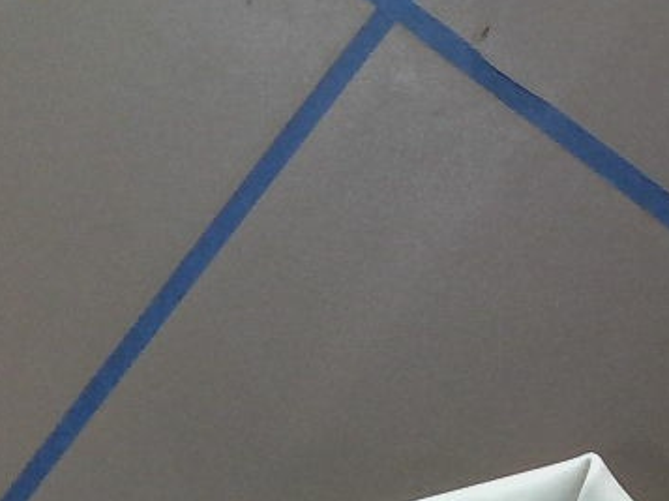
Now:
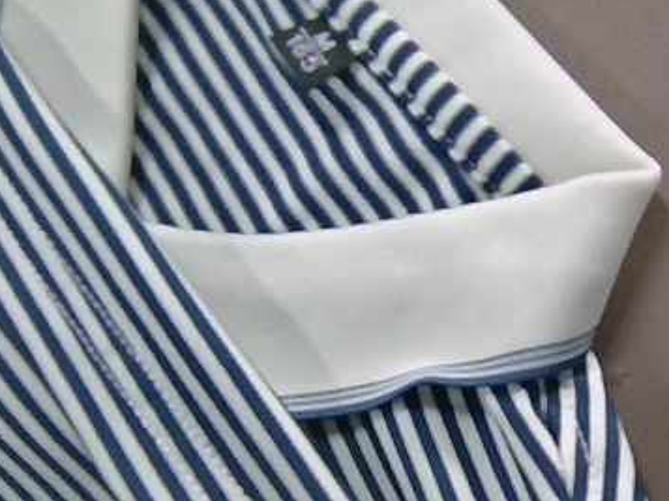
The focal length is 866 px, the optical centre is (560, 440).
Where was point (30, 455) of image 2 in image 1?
out of view
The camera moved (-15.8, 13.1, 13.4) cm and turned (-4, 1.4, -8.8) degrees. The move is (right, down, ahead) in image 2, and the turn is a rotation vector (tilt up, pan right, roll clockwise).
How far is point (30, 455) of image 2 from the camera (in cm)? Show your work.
In image 1: out of view, so can't triangulate
Depth by eye ~ 19.0 cm
